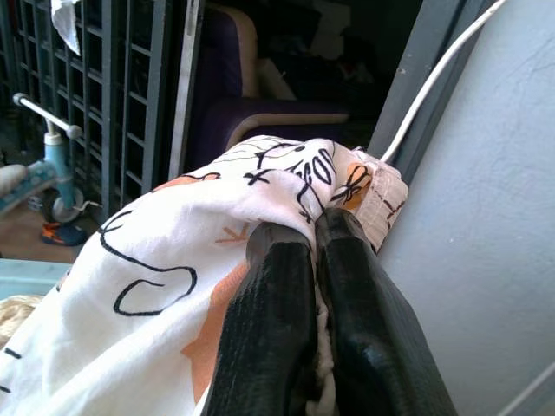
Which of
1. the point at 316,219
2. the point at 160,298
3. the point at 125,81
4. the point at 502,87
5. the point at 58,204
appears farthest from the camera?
the point at 58,204

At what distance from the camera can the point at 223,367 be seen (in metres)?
0.057

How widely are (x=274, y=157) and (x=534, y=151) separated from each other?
0.562 meters

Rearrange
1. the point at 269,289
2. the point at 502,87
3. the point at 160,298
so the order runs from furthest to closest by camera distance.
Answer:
the point at 502,87 > the point at 160,298 > the point at 269,289

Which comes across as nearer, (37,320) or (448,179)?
(37,320)

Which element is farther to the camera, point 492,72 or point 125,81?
point 125,81

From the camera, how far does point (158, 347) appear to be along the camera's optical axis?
3.86 inches

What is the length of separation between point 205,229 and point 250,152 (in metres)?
0.039

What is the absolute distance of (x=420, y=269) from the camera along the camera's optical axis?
676 mm

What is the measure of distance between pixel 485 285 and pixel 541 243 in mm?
115

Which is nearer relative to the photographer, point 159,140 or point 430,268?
point 430,268

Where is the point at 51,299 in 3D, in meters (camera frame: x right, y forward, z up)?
(-0.077, 0.120, -0.032)

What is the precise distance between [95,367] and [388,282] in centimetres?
8.7

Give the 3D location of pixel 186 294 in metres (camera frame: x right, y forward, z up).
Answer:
(-0.027, 0.106, -0.027)

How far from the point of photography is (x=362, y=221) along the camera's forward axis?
11.2cm

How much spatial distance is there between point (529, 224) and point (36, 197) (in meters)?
1.462

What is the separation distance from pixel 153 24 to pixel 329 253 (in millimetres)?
1093

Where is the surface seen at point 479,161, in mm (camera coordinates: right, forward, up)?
(324, 569, 71)

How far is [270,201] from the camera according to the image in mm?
86

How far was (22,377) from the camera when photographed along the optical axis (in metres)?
0.123

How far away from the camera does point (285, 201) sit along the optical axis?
87 mm

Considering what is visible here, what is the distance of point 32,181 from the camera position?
1153 mm

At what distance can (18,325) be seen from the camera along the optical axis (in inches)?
11.32
